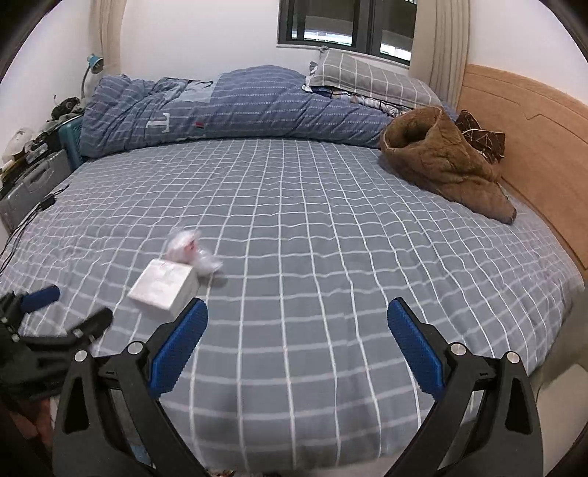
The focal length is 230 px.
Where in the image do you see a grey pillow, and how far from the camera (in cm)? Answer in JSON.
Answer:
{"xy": [368, 79], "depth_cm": 74.8}

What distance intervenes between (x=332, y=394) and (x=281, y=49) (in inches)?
52.39

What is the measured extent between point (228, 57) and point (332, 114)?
26.92 inches

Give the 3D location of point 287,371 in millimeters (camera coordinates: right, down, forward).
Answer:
(-12, 132, 199)

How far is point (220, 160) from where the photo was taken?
2.113 ft

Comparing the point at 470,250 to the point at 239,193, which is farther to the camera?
the point at 239,193

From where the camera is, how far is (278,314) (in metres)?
0.257

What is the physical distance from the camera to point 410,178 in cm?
59.6

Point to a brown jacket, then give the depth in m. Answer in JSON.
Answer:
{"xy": [445, 165], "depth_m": 0.496}

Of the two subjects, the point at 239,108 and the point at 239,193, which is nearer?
the point at 239,193

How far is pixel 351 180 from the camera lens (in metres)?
0.572

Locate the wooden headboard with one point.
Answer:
[533,147]

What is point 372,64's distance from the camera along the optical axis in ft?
3.018

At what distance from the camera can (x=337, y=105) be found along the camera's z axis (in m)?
0.766

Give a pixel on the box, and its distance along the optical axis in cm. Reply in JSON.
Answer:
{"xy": [164, 286], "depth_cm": 23.0}

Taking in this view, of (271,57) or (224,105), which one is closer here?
(224,105)

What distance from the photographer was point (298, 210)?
1.418 feet

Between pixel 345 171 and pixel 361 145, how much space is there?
0.305 metres

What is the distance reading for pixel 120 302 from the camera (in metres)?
0.240

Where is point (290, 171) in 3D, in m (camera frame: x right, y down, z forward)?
(-0.023, -0.183, 0.595)

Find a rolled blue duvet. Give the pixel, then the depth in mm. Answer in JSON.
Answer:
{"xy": [235, 106], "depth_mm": 716}

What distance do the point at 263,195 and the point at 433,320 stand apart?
0.396m

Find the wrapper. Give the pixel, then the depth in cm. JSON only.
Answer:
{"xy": [191, 251], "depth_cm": 26.9}
